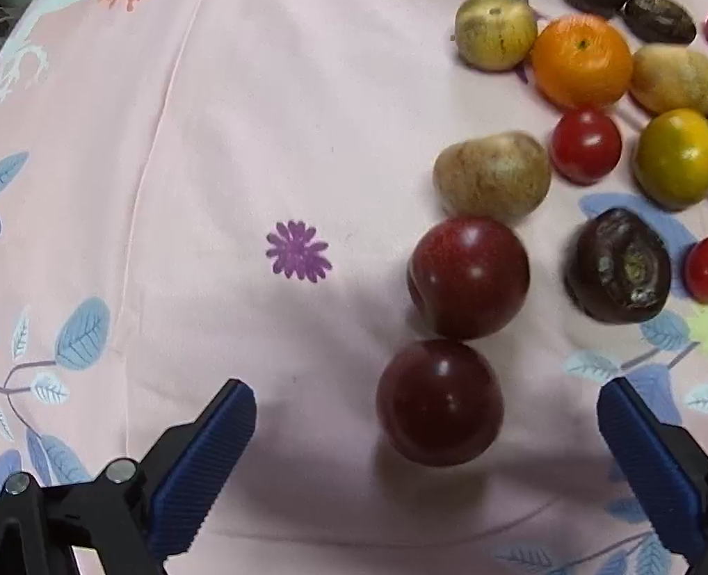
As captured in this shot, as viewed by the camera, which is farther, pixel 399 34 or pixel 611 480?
pixel 399 34

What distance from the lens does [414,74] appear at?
17.8 cm

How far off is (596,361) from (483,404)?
0.182 feet

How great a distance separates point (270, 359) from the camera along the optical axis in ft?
0.499

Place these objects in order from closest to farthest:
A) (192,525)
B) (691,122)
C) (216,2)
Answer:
(192,525) → (691,122) → (216,2)

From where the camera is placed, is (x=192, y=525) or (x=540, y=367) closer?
(x=192, y=525)

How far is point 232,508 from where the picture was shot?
14.0cm

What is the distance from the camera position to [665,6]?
0.150 m

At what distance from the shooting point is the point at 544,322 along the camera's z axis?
0.143 m

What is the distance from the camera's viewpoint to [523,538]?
0.123 m

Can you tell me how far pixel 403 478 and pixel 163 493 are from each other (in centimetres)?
8.8

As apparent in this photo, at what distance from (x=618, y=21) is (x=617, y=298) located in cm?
17.4

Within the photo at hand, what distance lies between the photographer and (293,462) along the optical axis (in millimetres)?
142

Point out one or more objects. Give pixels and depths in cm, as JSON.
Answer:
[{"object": "dark red plum", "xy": [440, 401], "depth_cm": 11.2}]

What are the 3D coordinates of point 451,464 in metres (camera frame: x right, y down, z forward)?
(0.028, 0.054, 0.119)

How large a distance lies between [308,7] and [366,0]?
0.032 m

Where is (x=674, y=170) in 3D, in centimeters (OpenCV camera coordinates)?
(11.9, -4.4, 12.4)

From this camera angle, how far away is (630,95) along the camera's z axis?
155 mm
